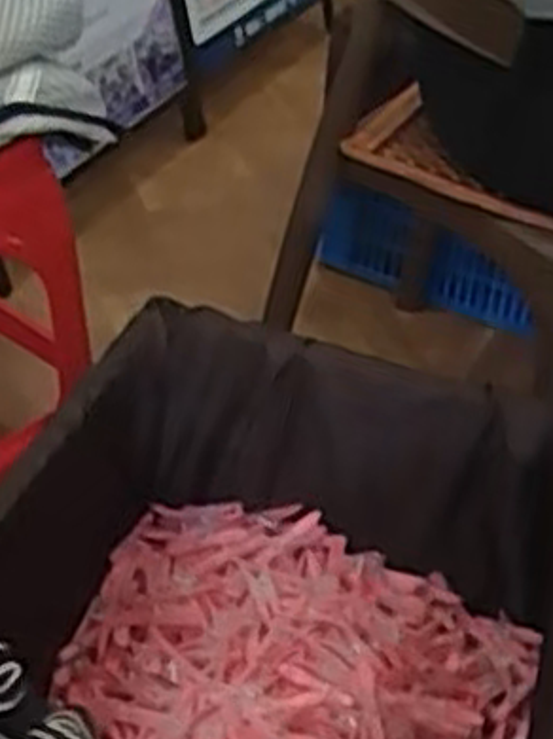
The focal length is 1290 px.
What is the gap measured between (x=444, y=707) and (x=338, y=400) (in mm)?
293

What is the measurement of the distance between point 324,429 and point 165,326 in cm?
16.8

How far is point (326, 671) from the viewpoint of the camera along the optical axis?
3.741 ft

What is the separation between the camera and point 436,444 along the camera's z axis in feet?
3.69

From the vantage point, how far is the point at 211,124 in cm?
204.6

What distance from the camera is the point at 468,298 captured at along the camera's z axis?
5.747 feet

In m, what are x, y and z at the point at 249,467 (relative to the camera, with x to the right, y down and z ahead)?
(-0.025, 0.092, 1.207)

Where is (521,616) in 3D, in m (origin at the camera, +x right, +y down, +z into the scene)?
(0.234, 0.236, 1.204)

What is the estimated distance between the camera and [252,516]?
1.23 m

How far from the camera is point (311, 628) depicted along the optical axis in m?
1.17

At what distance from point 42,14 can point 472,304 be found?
0.73 metres

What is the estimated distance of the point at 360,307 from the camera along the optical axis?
6.066ft

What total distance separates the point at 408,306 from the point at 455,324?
8.1 cm

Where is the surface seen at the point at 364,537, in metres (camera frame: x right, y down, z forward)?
(0.083, 0.158, 1.207)

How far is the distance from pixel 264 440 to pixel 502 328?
67.4 cm

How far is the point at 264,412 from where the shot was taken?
1.17m

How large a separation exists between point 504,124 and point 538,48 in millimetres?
167

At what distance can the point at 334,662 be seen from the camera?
3.768 feet
